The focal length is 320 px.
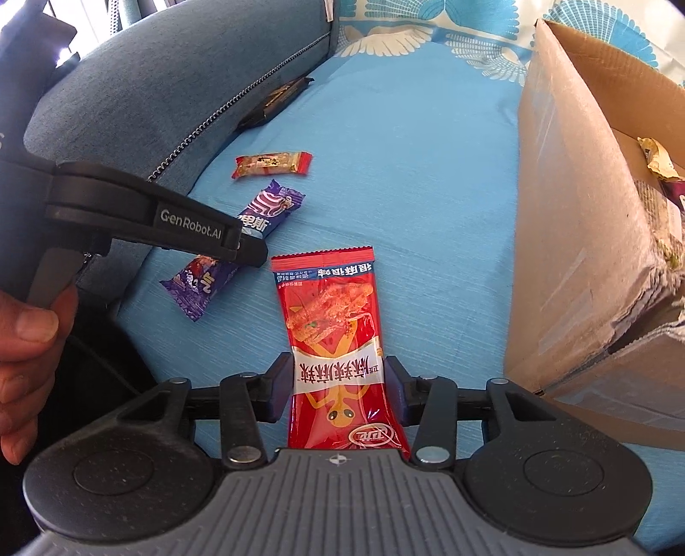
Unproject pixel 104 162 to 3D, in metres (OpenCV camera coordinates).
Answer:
(-0.179, -0.095, 0.182)

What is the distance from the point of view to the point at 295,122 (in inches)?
11.72

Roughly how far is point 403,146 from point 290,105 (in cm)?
15.7

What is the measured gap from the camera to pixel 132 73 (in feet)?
0.573

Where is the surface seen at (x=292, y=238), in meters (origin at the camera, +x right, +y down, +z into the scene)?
(-0.032, -0.033, 0.214)

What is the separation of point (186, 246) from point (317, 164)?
0.180 metres

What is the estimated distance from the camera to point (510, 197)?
0.727 feet

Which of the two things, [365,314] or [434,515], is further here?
[365,314]

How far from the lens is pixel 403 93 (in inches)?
12.26

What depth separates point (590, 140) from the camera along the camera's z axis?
3.89 inches

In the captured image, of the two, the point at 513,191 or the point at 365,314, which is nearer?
the point at 365,314

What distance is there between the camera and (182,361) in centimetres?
17.2

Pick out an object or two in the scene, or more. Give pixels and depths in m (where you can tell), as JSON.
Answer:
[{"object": "red spicy-strip packet", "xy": [334, 338], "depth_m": 0.141}, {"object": "cardboard box", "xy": [570, 213]}]

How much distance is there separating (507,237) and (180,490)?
0.227 metres

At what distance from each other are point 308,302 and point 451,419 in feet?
0.304

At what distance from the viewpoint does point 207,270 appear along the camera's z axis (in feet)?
0.575

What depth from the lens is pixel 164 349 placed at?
177mm

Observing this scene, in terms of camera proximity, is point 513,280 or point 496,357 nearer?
point 496,357
